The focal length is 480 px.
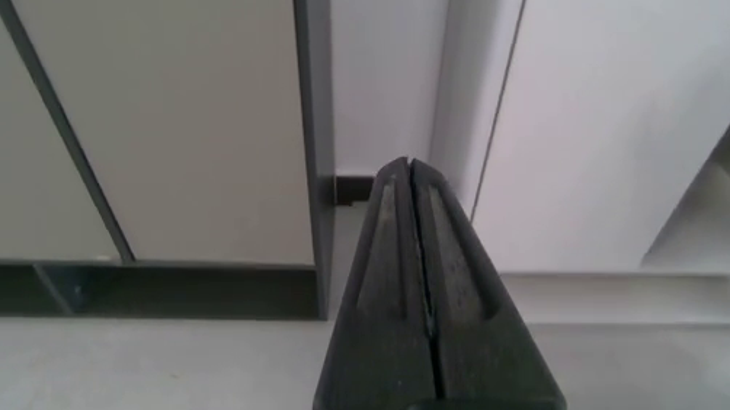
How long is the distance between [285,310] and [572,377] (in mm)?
456

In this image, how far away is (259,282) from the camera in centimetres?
79.2

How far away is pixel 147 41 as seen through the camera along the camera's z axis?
451mm

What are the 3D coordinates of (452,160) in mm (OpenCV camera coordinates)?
(116, -59, 634)

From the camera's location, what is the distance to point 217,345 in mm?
745

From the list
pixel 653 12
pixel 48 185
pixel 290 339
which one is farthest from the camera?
pixel 290 339

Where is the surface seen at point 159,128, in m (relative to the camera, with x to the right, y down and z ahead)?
(-0.224, -0.083, 0.517)

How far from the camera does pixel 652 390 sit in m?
0.725

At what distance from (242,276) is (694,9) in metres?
0.699

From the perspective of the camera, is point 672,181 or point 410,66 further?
point 410,66

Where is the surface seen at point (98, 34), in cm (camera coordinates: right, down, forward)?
(-25.3, -16.2, 44.7)

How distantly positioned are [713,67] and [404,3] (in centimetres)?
41.1

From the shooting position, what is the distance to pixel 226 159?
544 millimetres

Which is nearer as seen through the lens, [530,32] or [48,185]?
[530,32]

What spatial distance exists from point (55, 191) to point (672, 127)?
0.723 metres

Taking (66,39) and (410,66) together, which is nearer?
(66,39)

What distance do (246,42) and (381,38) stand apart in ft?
1.133

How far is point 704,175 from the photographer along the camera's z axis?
0.820 meters

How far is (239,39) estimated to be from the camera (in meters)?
0.449

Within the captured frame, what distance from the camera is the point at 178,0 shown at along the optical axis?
0.425 meters

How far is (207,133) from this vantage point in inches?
20.50

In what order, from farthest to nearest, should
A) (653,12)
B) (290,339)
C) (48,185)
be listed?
(290,339) → (48,185) → (653,12)

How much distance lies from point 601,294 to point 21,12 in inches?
34.69
